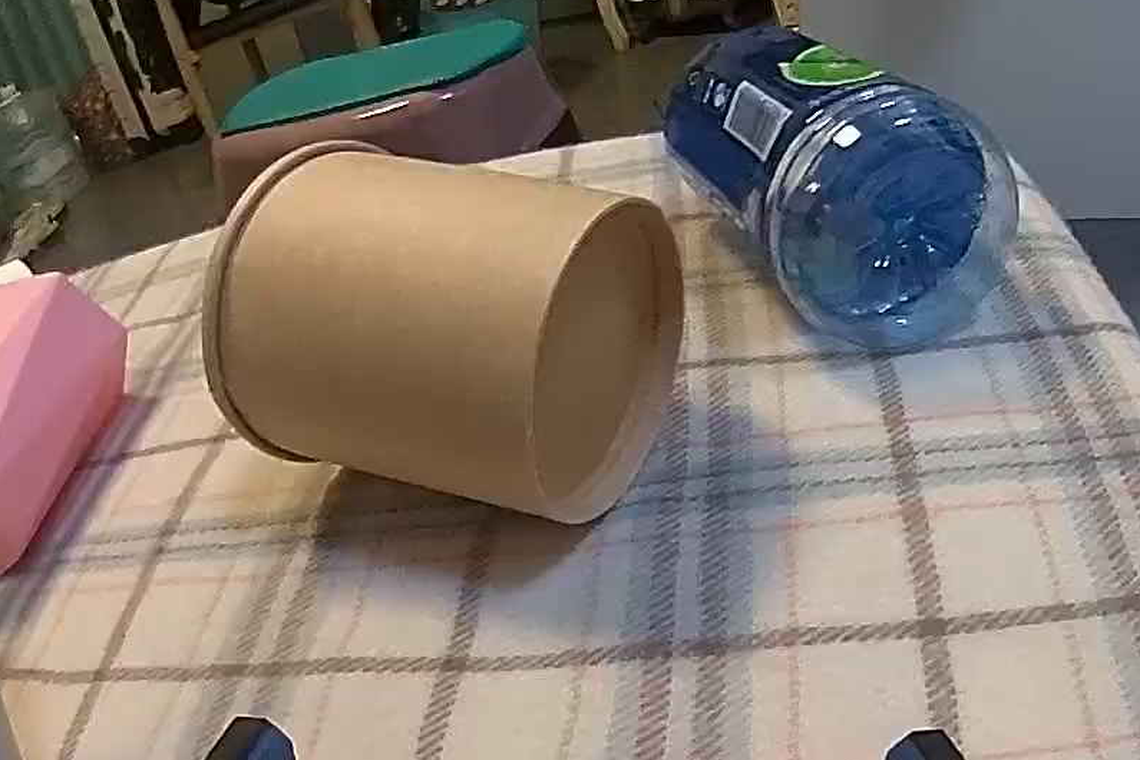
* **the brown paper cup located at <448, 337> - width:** 7 centimetres
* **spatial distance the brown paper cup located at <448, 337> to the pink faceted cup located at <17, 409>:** 17 centimetres
